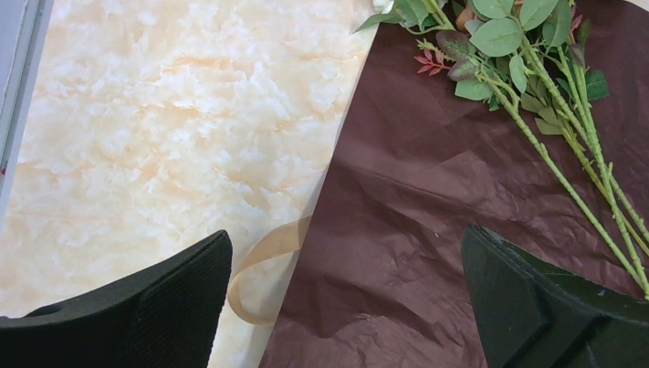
What's the range from the camera to the surface at (452, 15), in mm? Use a full sentence.
Answer: In camera coordinates, the surface at (452, 15) has a depth of 381 mm.
Please give distance of the surface at (445, 231) from the surface at (452, 15). I need it in mm. Use a full sentence.
Answer: Measured in 3D, the distance from the surface at (445, 231) to the surface at (452, 15) is 213 mm.
If you stretched a string from the surface at (576, 229) straight to the surface at (444, 74), how long would it be, in mm? Use a full sentence.
Answer: The surface at (576, 229) and the surface at (444, 74) sit about 192 mm from each other.
What's the range from the camera to the surface at (201, 178), in mm? Tell me briefly.
Answer: The depth at the surface at (201, 178) is 360 mm.
Estimate the camera's range to the surface at (444, 74). I need it in mm. Use a full sentence.
Answer: Measured from the camera, the surface at (444, 74) is 376 mm away.
Tell me if the surface at (576, 229) is nearer to the camera than 200 mm. Yes or no?
Answer: no
